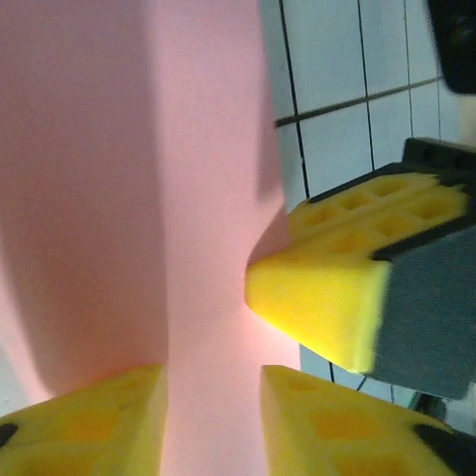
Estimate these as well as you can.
(1) How far ahead of the fingertips, along the approach axis, is the paper seen at column 90, row 178 in centimeters? Leave out the unit.
Solution: 3.4
(2) What direction, left or right, puts the gripper in line with the paper seen at column 90, row 178?
Solution: left
(3) State the up/down offset of the paper seen at column 90, row 178 from the gripper's pointing line in the end effector's frame. Use centimeters. Leave out the unit. Positive means up.
Solution: 4.0
